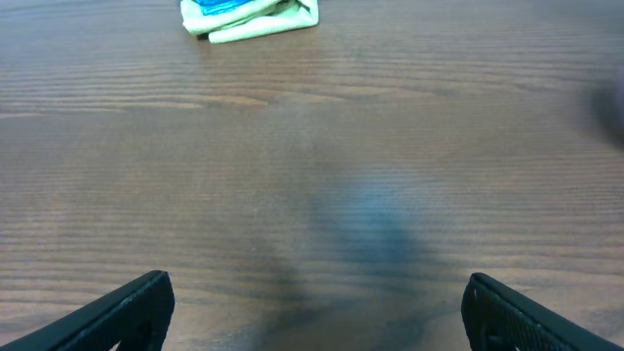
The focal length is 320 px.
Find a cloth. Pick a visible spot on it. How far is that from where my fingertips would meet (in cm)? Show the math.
Where the fingertips would meet: at (310, 288), depth ~ 9.5 cm
Cloth: at (237, 19), depth ~ 35.1 cm
Ahead = object depth - fingertip depth = 35.1 - 9.5 = 25.6 cm
Right of the fingertips ~ -8.5 cm
Down from the fingertips ~ -20.8 cm
Total distance = sqrt(ahead**2 + right**2 + down**2) = sqrt(25.6**2 + (-8.5)**2 + (-20.8)**2) = 34.1 cm
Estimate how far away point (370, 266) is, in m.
0.209
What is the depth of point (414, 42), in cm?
35.6
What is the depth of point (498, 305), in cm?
7.7
